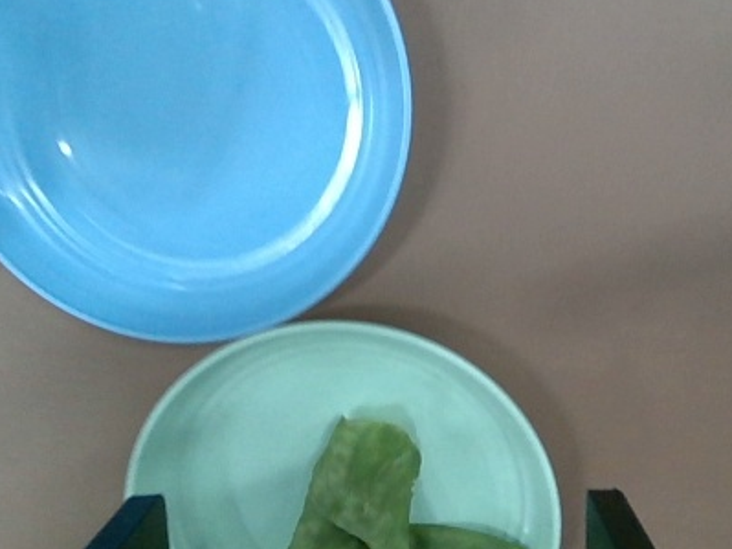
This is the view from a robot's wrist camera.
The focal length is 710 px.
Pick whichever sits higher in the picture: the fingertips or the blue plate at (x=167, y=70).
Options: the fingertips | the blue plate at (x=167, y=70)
the blue plate at (x=167, y=70)
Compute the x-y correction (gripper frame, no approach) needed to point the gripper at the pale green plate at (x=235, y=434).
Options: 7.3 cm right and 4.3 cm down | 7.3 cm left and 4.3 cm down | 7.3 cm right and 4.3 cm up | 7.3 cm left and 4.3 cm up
7.3 cm left and 4.3 cm down
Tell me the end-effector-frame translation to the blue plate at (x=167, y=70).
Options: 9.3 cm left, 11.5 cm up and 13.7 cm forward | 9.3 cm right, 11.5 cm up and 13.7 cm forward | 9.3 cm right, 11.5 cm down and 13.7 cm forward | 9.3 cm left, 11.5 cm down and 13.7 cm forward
9.3 cm left, 11.5 cm up and 13.7 cm forward
